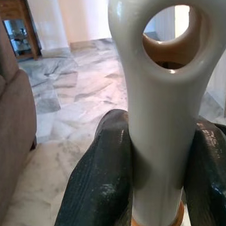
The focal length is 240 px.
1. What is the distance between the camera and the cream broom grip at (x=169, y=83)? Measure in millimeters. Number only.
57
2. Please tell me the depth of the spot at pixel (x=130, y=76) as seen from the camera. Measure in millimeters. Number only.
61
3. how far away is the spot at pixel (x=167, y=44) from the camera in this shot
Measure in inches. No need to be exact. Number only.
3
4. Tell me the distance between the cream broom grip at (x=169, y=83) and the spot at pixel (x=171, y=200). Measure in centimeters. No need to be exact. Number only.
5
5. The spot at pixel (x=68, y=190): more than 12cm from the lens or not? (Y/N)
N.
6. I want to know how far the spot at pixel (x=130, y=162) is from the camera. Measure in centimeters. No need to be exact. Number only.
7
